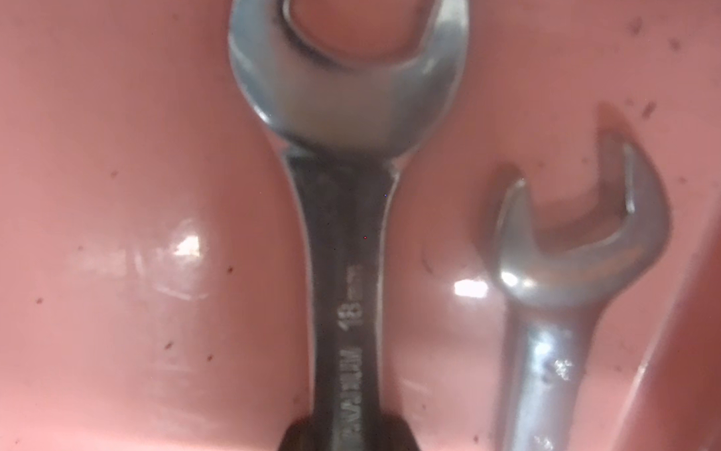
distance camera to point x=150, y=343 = 77 mm
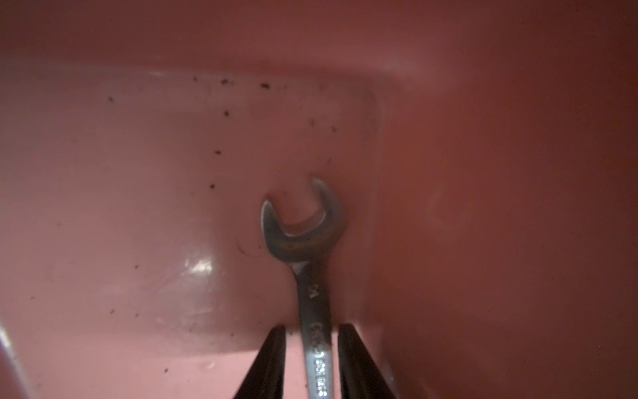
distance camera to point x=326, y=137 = 76 mm
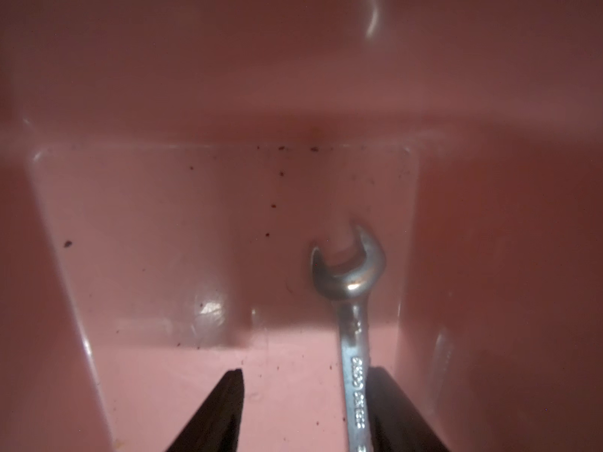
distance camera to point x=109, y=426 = 120 mm
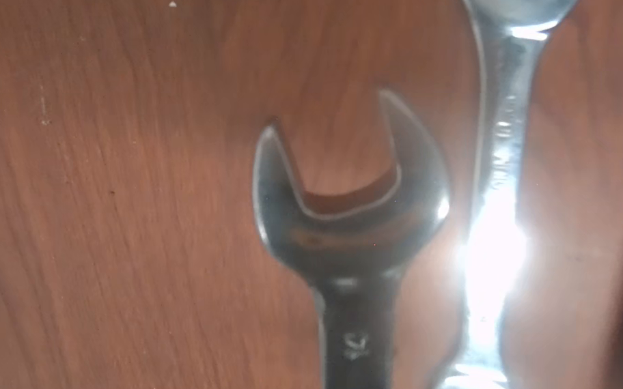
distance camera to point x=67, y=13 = 154 mm
